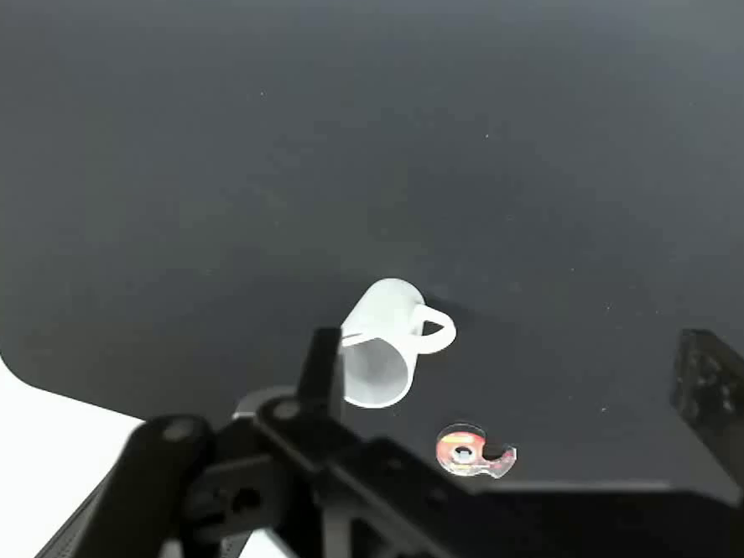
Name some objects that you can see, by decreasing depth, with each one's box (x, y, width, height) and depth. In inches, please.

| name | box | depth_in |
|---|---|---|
| red tape dispenser | [436, 423, 81, 55] | 28.8 |
| white mug | [342, 279, 114, 130] | 21.8 |

